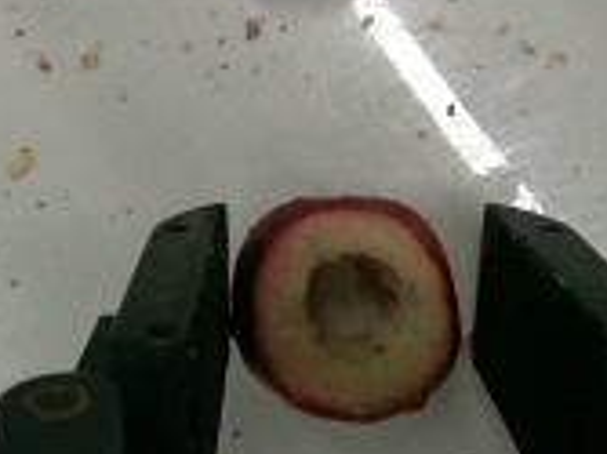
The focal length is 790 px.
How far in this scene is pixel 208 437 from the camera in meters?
0.083

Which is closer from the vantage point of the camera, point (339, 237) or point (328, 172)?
point (339, 237)

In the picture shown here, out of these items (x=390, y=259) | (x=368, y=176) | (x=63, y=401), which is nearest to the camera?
(x=63, y=401)

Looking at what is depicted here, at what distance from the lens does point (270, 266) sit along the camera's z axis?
98 millimetres

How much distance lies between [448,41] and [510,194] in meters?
0.024

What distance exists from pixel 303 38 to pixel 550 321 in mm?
61

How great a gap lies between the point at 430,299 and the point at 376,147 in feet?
0.098

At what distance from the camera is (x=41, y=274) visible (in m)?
0.123

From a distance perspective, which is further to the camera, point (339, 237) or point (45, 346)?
point (45, 346)

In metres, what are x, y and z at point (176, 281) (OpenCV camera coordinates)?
(-0.013, 0.006, 0.081)

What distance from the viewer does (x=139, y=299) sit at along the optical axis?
0.255 ft

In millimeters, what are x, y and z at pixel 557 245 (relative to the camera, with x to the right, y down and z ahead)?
(27, 2, 85)

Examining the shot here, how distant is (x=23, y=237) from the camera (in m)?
0.124

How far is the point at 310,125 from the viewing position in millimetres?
119

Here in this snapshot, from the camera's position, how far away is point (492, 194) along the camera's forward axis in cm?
11.5

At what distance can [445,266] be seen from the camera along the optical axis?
9.9 centimetres

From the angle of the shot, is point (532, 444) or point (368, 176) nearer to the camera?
point (532, 444)

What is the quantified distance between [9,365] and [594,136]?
0.095 m

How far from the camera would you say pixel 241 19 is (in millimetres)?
121

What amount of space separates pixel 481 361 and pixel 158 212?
5.3 centimetres

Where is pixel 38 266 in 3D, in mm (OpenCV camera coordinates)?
(-42, 6, 124)

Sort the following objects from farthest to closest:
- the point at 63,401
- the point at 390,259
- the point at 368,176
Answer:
the point at 368,176, the point at 390,259, the point at 63,401

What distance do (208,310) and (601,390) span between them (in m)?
0.044
